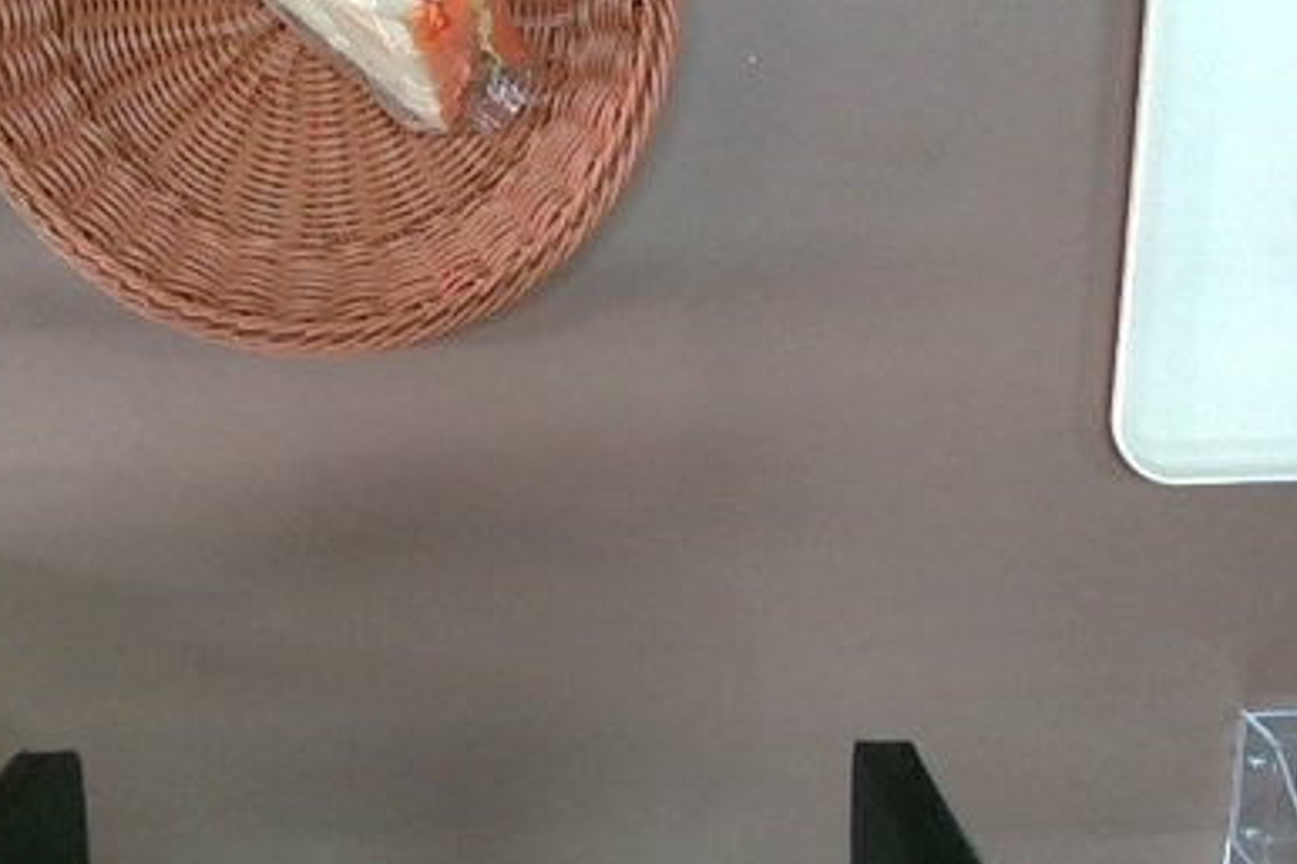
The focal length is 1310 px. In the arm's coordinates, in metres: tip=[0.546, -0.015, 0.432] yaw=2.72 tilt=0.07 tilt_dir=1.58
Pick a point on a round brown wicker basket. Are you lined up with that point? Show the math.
Round brown wicker basket: pixel (206, 169)
Going straight down, the gripper lands at: (495, 191)
Gap right in the image ≈ -0.125 m
Gap up in the image ≈ 0.010 m
Image right, in the arm's axes = (cos(yaw), sin(yaw)) = (cos(2.72), sin(2.72)) = (-0.912, 0.409)
Image up, in the arm's axes = (-sin(yaw), cos(yaw)) = (-0.409, -0.912)
Move = gap right × image right + gap up × image up = -0.125 × (-0.912, 0.409) + 0.010 × (-0.409, -0.912) = (0.110, -0.060) m
Target = tip + move = (0.546, -0.015) + (0.110, -0.060) = (0.656, -0.075) m
Distance to move = √(0.110² + (-0.060)²) = 0.125 m
Lined up (within 0.02 m)? 0.125 ≥ 0.02, so no
